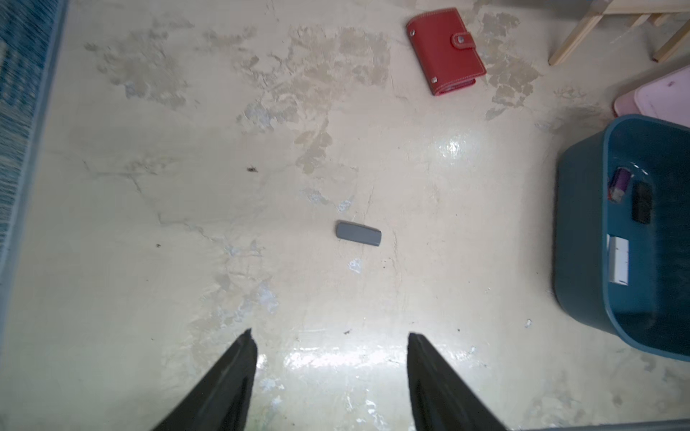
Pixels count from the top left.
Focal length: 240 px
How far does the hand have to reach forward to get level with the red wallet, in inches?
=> 13.1
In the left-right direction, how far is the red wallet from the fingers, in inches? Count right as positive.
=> 5.7
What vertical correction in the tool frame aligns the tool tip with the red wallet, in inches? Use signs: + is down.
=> -5.3
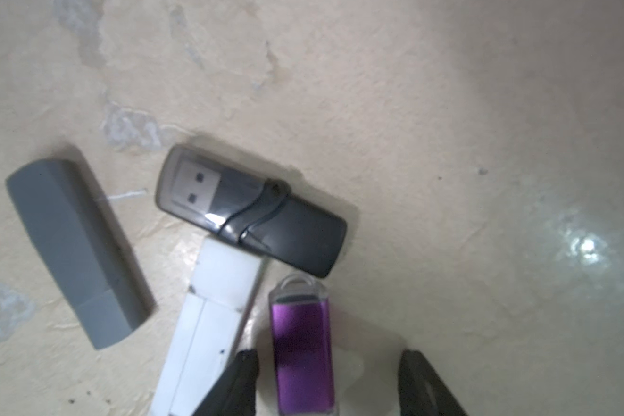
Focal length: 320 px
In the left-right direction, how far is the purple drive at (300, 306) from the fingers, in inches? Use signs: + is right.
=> -0.3
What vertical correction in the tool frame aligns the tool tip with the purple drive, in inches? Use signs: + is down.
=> -0.7
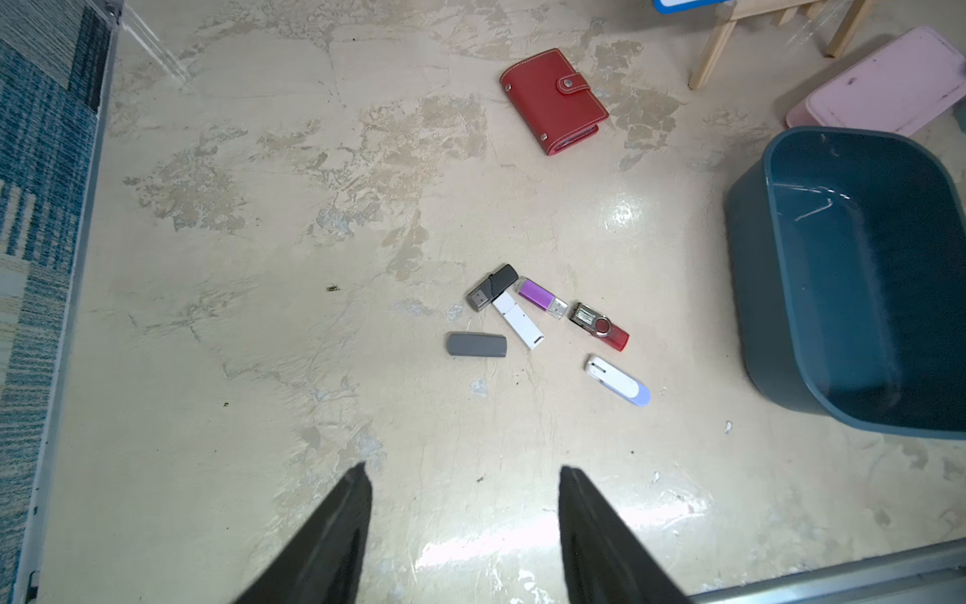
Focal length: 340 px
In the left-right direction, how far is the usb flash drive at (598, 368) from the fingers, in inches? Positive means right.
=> 4.6
